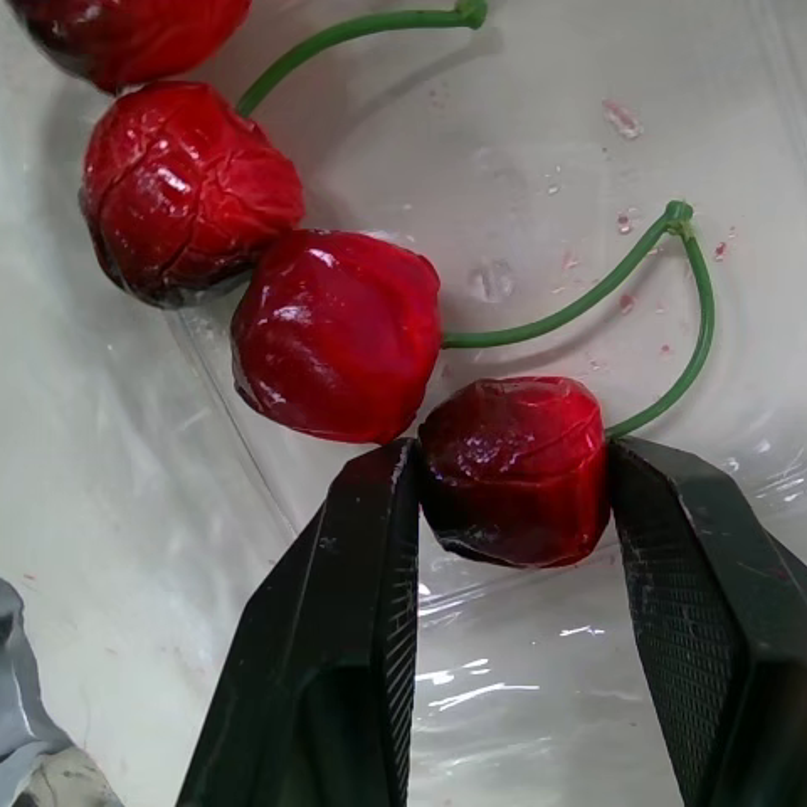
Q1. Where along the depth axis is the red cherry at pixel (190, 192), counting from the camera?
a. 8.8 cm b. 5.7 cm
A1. a. 8.8 cm

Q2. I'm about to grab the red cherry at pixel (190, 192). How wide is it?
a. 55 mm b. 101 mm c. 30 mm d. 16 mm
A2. c. 30 mm

